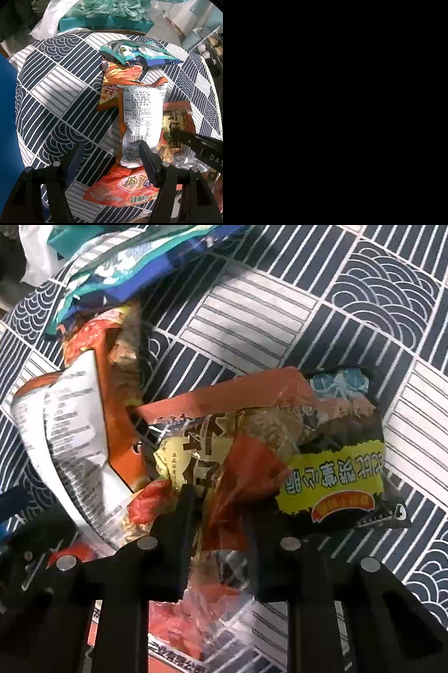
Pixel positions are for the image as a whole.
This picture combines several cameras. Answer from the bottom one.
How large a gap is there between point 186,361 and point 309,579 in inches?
5.94

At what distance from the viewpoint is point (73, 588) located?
0.058 meters

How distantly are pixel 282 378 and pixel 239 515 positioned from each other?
58mm

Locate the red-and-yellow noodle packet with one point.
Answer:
(212, 450)

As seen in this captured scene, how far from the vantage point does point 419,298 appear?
0.122 m

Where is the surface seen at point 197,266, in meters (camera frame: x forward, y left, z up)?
(0.164, 0.019, 0.135)

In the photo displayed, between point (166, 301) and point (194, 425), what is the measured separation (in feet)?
0.374

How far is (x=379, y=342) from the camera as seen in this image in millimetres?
136

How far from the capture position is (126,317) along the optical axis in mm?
139

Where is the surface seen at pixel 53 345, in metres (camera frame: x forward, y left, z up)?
(0.198, 0.161, 0.095)

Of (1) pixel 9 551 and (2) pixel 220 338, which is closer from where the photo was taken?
(1) pixel 9 551

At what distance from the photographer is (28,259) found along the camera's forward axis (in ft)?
0.799

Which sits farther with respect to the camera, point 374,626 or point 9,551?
point 9,551

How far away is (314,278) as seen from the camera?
14.4cm

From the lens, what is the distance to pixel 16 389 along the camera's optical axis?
0.671 feet

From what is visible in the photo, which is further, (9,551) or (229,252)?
(229,252)

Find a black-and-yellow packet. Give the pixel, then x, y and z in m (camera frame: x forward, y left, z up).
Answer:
(337, 485), at (0.120, -0.055, -0.018)

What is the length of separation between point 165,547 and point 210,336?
137 millimetres

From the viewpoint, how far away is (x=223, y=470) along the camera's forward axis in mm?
108
